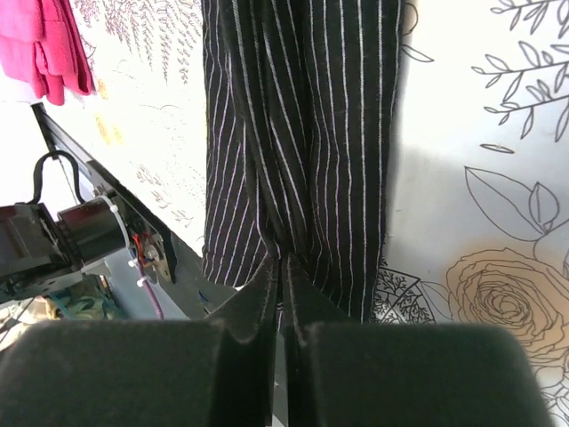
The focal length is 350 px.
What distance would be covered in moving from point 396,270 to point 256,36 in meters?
0.096

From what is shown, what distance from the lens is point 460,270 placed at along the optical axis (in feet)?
0.365

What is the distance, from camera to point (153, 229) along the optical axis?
1.083 ft

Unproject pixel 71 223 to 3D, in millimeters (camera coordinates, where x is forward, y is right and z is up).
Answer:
(343, -211, -6)

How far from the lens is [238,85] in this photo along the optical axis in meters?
0.118

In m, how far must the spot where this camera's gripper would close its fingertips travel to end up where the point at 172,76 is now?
0.127

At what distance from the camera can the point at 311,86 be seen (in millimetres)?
118

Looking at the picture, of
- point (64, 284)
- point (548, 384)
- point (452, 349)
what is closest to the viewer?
point (452, 349)

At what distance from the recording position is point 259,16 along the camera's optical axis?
110 millimetres

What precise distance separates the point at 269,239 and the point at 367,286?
4.3cm

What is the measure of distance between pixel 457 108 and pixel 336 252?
66mm

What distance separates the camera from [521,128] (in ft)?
0.275

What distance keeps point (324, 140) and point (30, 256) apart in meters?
0.304

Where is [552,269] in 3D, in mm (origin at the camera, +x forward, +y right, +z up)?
(91, 70, -14)

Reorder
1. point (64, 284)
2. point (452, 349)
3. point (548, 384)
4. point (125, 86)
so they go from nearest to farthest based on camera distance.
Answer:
point (452, 349) < point (548, 384) < point (125, 86) < point (64, 284)

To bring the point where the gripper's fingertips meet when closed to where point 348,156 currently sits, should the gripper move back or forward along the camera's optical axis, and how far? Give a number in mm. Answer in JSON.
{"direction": "back", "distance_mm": 32}

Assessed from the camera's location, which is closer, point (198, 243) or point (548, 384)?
point (548, 384)

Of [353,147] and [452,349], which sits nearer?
[452,349]

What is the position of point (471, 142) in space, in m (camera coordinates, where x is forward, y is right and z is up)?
(0.093, 0.050, 0.020)

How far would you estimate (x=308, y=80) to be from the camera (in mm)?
121

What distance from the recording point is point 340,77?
4.24 inches

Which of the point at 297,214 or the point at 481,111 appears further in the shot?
the point at 297,214

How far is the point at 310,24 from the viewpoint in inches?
4.23

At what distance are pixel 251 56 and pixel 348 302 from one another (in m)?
0.099

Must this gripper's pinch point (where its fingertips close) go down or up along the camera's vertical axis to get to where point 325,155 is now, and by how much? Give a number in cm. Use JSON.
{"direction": "up", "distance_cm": 4.1}

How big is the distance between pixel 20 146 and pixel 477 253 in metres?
0.675

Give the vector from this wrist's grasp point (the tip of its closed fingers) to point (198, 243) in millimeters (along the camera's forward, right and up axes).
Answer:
(120, -65, -1)
